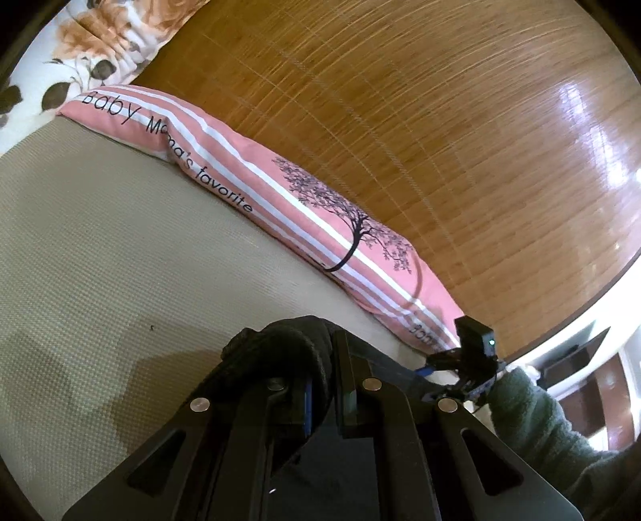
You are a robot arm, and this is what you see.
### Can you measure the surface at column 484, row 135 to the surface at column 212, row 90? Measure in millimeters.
480

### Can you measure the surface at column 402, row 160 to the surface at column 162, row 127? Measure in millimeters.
373

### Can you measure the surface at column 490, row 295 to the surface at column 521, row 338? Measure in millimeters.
417

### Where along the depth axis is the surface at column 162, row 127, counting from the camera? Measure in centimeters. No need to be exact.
18

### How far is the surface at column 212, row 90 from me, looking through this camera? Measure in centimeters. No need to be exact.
30

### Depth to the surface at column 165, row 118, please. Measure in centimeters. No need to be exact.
18

